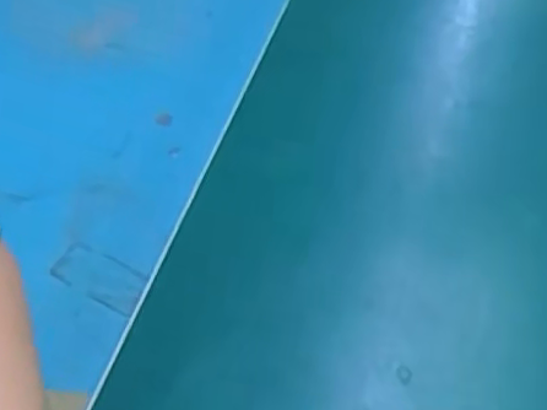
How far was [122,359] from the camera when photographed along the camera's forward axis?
32.7 cm

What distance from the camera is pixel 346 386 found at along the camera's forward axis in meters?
0.317

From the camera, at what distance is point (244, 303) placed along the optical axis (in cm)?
35.1

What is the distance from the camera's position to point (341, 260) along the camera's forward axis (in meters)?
0.369

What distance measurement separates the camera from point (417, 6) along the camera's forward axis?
0.513 metres

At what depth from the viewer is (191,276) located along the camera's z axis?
36.2 cm

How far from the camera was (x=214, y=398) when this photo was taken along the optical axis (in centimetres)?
31.3

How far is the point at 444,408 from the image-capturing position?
311 millimetres

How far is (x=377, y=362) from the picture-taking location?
32.3cm
